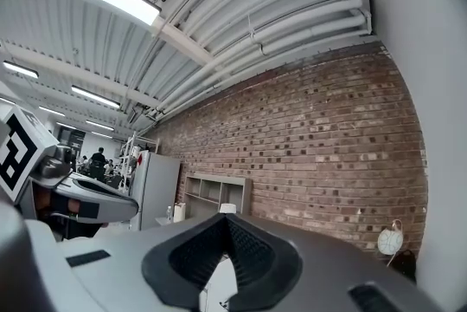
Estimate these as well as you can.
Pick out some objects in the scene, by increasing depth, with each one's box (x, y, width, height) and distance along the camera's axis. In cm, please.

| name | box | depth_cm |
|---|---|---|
| white paper roll | [173, 203, 13, 20] | 129.5 |
| gray shelf unit | [183, 172, 69, 46] | 138.8 |
| gray refrigerator | [130, 151, 50, 80] | 160.8 |

